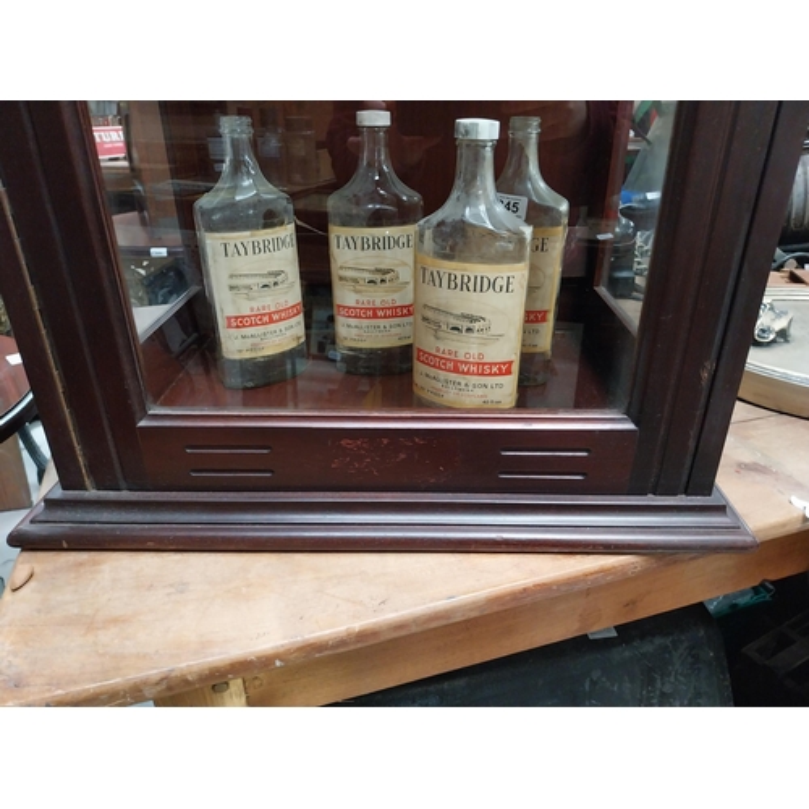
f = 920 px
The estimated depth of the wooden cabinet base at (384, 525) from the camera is 792 mm.
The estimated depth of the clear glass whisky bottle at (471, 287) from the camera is 777 mm.
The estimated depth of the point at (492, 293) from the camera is 775 mm.
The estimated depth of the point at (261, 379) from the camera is 862 mm.
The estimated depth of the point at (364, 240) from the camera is 877 mm.
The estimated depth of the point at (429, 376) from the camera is 821 mm.
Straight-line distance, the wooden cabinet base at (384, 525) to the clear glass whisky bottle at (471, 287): 216 mm.
